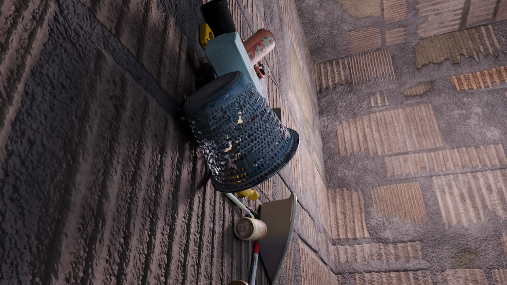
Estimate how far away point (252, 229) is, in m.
0.946
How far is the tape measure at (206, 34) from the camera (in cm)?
93.9
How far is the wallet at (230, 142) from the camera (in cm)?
95.3
